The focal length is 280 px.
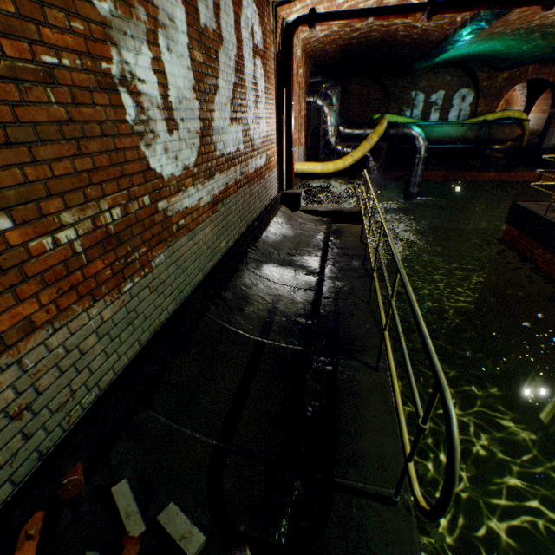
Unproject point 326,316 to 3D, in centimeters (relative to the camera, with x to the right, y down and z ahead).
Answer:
(69, 55, 393)

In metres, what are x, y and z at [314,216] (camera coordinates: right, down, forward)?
(0.99, -1.64, 7.43)

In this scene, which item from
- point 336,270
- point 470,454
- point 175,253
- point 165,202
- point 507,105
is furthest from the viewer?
point 507,105

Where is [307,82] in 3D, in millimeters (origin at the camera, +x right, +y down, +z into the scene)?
(1209, -7865, 11211)

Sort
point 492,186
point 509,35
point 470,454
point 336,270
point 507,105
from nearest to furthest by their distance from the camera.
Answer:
point 336,270
point 470,454
point 509,35
point 492,186
point 507,105

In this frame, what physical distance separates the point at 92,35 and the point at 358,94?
20.2m

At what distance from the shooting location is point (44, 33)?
4.88 ft

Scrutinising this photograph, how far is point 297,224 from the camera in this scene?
672cm

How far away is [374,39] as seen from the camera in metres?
9.82

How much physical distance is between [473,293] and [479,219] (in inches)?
283

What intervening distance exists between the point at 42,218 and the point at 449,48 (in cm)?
1254

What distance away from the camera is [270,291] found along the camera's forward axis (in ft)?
13.6

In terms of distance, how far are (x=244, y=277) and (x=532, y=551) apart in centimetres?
760

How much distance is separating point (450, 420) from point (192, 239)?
9.33 feet

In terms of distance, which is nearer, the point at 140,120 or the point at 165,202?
the point at 140,120

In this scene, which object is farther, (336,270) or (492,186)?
(492,186)

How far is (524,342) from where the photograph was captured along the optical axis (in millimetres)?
7762

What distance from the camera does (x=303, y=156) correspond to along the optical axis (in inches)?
442

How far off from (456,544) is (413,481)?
21.0 ft

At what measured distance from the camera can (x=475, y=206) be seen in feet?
58.0

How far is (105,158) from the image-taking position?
193 centimetres

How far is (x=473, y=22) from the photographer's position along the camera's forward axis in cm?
661

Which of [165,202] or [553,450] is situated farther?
[553,450]
